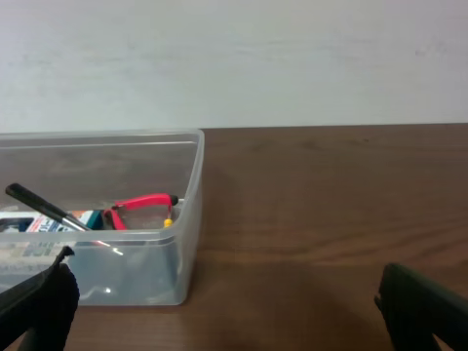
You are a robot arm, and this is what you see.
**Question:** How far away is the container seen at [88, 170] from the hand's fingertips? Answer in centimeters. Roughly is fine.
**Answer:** My estimate: 36 centimeters.

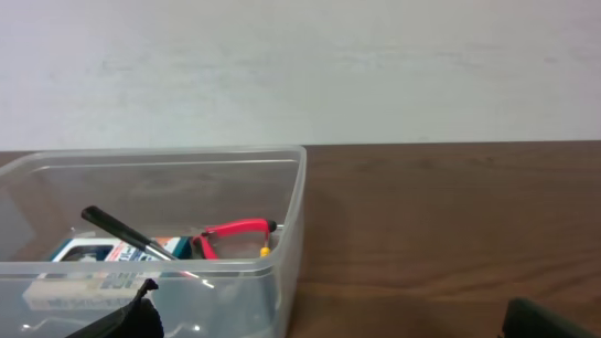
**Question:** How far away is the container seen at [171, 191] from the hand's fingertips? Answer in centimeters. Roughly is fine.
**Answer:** My estimate: 36 centimeters.

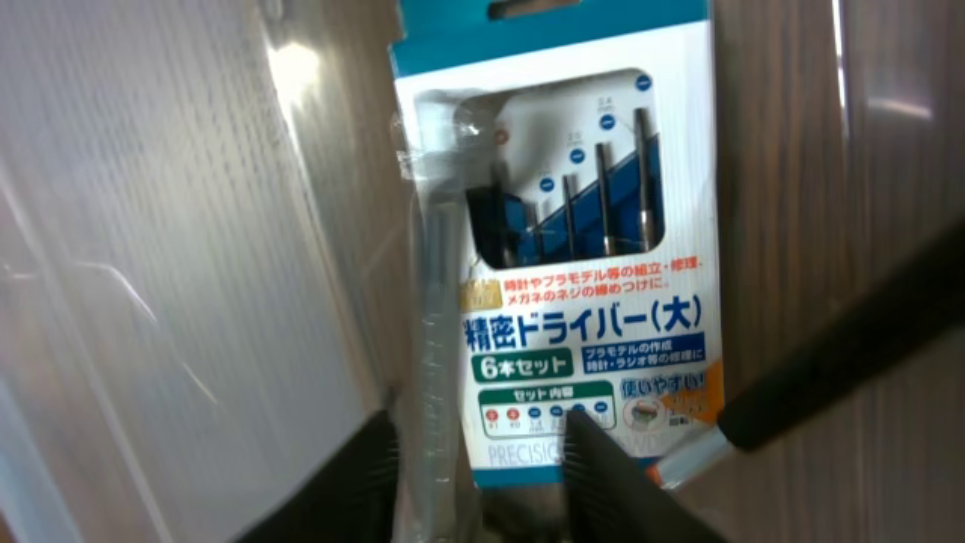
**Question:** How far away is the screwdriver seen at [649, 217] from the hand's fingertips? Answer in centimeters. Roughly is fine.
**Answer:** My estimate: 7 centimeters.

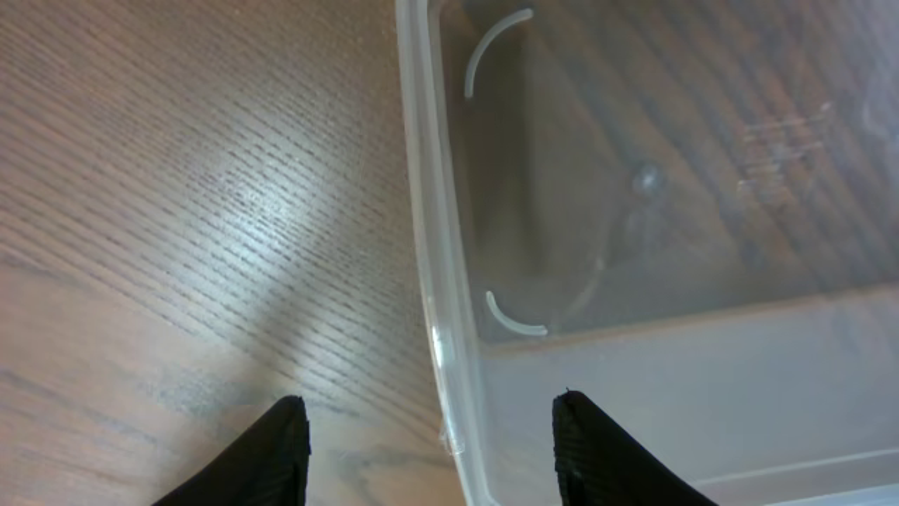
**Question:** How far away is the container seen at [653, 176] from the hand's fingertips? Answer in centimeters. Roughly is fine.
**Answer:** My estimate: 16 centimeters.

